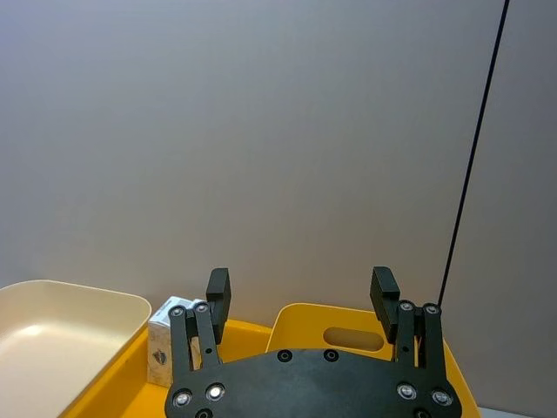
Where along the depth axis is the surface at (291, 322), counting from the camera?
Approx. 45.5 cm
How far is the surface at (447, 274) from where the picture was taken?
Approx. 41.6 cm
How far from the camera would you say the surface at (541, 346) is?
Approx. 41.9 cm
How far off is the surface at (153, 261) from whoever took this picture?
Approx. 49.4 cm
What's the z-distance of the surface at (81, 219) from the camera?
Approx. 49.8 cm
